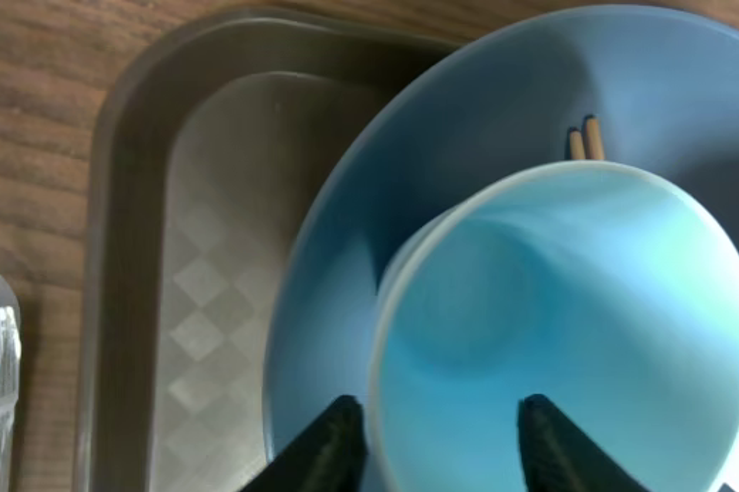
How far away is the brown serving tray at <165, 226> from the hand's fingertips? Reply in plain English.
About 10.5 centimeters straight-line.
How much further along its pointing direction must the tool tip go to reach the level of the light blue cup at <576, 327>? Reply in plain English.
4.0 centimeters along the approach axis.
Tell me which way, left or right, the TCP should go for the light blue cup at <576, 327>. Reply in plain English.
My answer: right.
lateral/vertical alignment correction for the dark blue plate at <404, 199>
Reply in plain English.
About 0.8 centimeters left and 3.0 centimeters up.
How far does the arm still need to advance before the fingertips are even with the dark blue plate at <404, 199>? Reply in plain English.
5.2 centimeters in the pointing direction.
